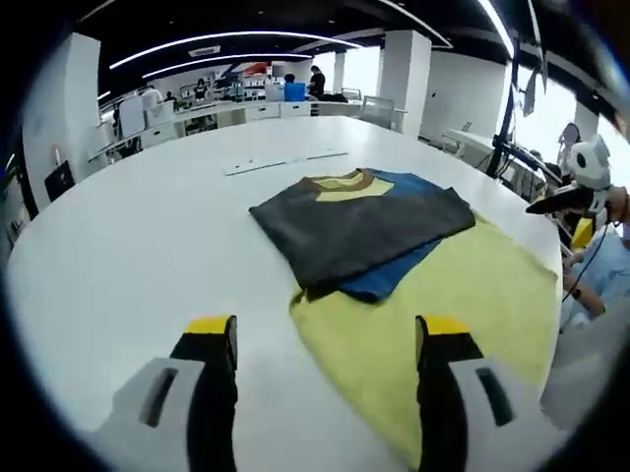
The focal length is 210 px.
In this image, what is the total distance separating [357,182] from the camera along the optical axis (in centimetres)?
35.1

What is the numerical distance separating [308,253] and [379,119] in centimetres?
288.1

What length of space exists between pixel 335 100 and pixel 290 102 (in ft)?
2.391

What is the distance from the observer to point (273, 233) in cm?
23.5

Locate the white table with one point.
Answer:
[128, 226]

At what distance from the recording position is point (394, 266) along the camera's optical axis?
0.203m

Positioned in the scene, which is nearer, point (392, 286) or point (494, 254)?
point (392, 286)

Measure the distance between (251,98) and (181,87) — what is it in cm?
218.6

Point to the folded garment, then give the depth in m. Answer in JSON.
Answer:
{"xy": [364, 228], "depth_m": 0.247}

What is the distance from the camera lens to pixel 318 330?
0.488 ft

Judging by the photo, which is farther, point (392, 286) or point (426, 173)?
point (426, 173)

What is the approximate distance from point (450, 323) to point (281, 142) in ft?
1.912

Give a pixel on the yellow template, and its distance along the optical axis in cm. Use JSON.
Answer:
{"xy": [463, 295], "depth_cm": 17.7}

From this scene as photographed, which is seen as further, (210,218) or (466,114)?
(466,114)

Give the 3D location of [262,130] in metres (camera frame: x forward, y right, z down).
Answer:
(0.683, -0.229, -0.379)

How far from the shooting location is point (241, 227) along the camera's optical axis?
24.8 cm

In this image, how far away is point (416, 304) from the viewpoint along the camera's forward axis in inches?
6.74

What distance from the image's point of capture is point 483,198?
0.381 m

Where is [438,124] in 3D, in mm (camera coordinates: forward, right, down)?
(3801, 2642, -2493)

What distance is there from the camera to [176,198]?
0.298m
